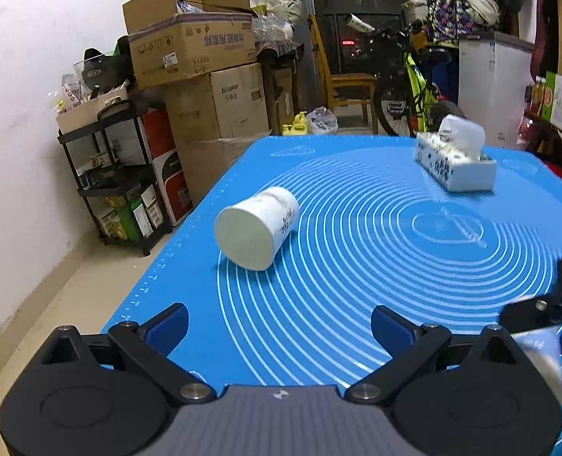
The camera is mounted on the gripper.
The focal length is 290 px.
Q: In this picture, how far from the camera is the white paper cup at (x=256, y=227)? I need it in inches. Format: JSON
A: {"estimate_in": 10}
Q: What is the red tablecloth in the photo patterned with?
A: The tablecloth is blue rather than red, and it is patterned with thin, pale curved lines.
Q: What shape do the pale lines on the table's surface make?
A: They make concentric circles, like ripples on water.
Q: From this vantage point, how far off is the spot at (x=99, y=199)? I need it in inches. Format: JSON
A: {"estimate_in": 43}
Q: Distance, the white paper cup at (x=256, y=227) to the tissue box at (x=455, y=163)? I need it in inches. Format: JSON
A: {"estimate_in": 12}
Q: Is the tissue box at (x=455, y=163) less than 5.5 in out from the lens? Format: JSON
A: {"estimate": false}
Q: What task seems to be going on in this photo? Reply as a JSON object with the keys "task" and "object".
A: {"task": "picking up or moving cups on a table", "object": "white cup"}
